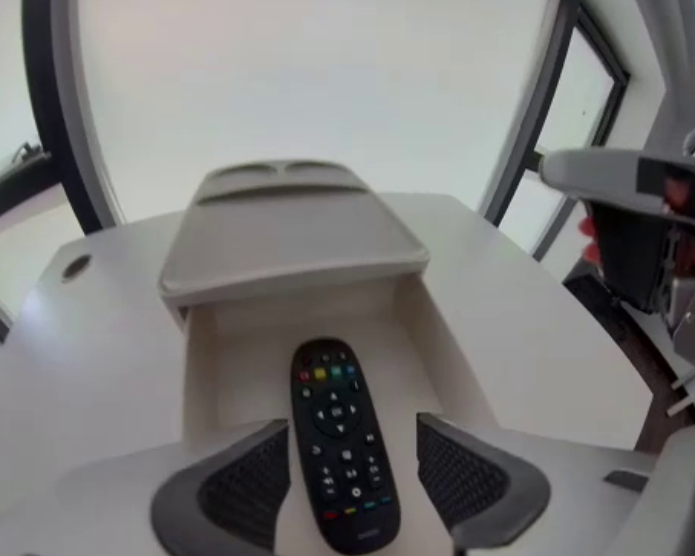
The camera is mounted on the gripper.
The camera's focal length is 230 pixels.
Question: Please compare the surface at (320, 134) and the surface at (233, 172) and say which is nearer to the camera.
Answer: The surface at (233, 172)

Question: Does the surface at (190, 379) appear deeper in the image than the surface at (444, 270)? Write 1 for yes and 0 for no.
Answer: 0

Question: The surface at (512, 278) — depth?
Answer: 0.320 m

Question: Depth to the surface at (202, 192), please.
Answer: 0.228 m

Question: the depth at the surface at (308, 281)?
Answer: 0.146 m

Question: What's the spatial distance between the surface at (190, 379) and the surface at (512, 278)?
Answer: 0.414 m

